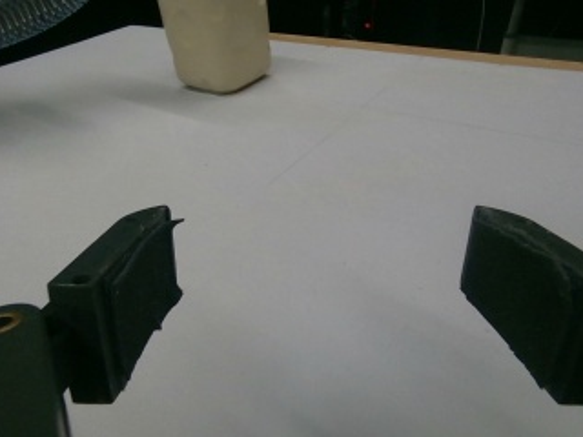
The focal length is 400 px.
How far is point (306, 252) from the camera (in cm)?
20.5
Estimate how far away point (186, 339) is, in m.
0.17
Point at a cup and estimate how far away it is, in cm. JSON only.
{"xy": [215, 40], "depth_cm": 35.0}
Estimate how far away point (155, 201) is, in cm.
25.3
